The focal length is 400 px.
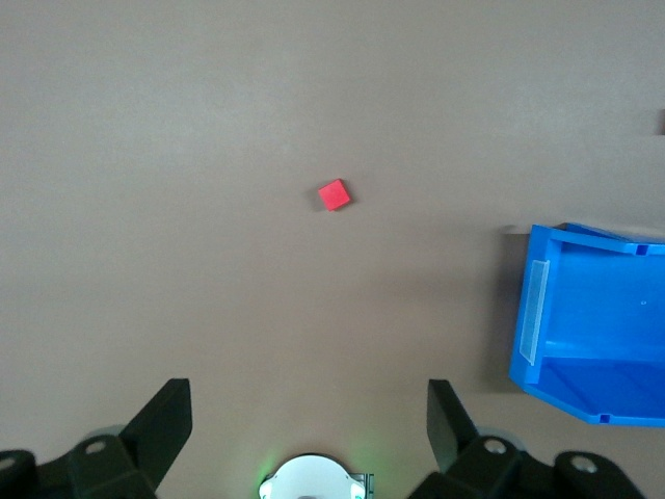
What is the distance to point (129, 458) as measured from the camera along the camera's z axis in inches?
3.93

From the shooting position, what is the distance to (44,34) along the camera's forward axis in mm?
570

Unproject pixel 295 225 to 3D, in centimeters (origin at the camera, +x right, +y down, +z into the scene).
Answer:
(-6.1, -4.4, 61.6)

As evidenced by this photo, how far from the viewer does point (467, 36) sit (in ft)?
1.813

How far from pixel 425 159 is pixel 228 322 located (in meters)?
0.400

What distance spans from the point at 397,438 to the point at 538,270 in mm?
367

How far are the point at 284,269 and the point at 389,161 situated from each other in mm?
229

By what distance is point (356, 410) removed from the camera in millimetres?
681

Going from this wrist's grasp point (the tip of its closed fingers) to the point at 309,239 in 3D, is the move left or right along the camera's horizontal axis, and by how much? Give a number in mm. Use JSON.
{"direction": "left", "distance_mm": 30}

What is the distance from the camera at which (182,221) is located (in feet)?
2.036

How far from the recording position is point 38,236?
2.075 feet

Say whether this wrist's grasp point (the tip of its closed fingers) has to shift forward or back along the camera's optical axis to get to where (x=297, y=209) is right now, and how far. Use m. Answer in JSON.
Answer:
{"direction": "forward", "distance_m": 0.447}

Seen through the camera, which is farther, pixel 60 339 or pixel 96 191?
pixel 60 339

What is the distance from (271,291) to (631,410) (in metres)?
0.526

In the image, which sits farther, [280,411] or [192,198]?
[280,411]

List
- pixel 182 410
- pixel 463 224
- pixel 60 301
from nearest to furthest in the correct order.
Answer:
pixel 182 410
pixel 463 224
pixel 60 301

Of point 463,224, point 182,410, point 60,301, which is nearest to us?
point 182,410

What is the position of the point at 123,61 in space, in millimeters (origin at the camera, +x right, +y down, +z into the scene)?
(-305, -276, 574)

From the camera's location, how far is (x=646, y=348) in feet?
2.096

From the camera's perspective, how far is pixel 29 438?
712mm

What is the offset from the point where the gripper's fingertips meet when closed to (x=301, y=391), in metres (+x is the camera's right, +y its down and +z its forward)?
(-0.046, 0.168, 0.512)

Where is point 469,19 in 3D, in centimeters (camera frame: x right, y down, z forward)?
(18.3, -32.2, 54.7)

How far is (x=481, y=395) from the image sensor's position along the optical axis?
669 mm

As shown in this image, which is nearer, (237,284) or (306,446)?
(237,284)

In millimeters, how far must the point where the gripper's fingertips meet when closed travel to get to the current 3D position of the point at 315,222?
464

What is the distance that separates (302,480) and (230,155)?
0.555 meters

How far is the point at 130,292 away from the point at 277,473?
0.396 m
